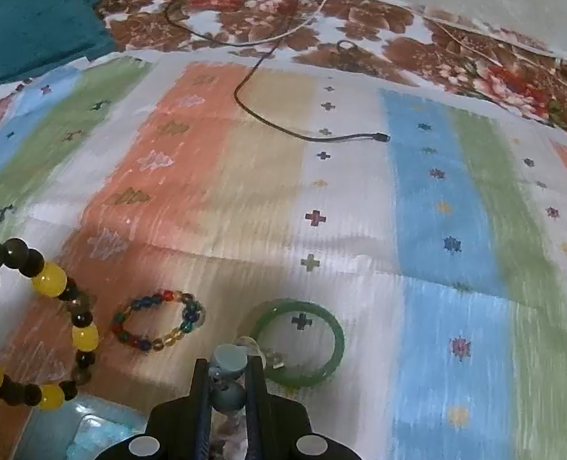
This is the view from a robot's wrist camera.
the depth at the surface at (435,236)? About 37.7 cm.
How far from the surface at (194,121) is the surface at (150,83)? About 14.5 cm.
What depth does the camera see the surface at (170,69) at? About 59.4 cm.
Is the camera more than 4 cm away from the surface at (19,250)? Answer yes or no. Yes.
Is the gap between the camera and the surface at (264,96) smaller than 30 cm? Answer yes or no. No.
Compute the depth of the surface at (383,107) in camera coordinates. About 55.5 cm.
